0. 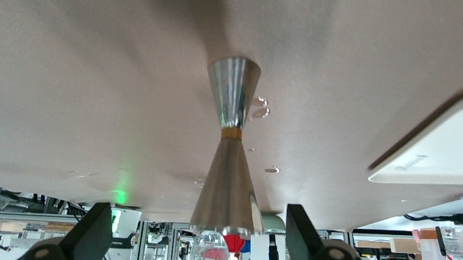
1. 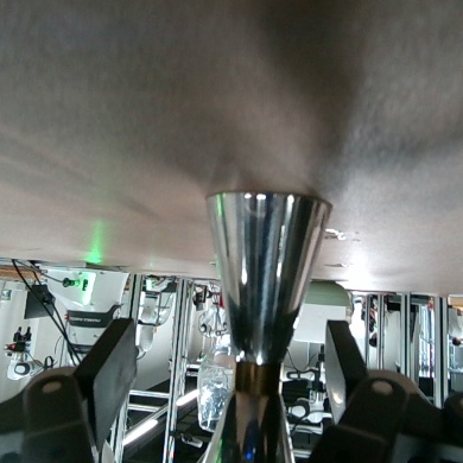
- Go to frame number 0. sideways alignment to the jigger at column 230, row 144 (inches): right: 0.8
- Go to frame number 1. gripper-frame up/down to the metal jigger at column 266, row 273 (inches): up: 1.5
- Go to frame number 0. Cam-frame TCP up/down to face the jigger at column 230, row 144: up
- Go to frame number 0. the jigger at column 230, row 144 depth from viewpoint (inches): 7.9
